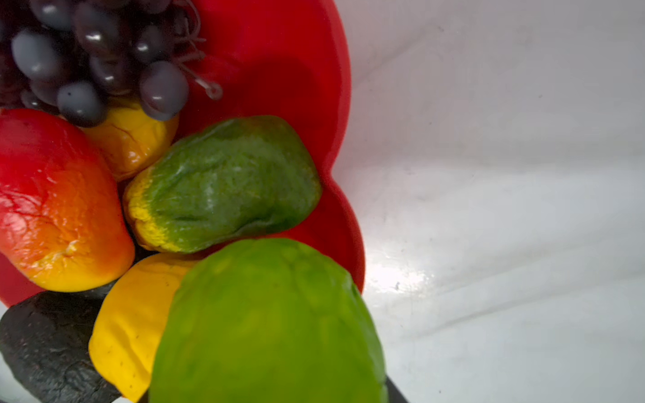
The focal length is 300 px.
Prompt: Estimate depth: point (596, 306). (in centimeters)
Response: 16.0 centimeters.

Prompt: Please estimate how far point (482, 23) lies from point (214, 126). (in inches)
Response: 4.3 inches.

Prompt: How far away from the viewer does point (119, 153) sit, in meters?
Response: 0.130 meters.

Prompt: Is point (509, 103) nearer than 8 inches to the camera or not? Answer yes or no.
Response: Yes.

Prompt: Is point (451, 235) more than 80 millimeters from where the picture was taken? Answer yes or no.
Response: Yes.

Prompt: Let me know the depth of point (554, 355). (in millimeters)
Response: 171 millimeters.

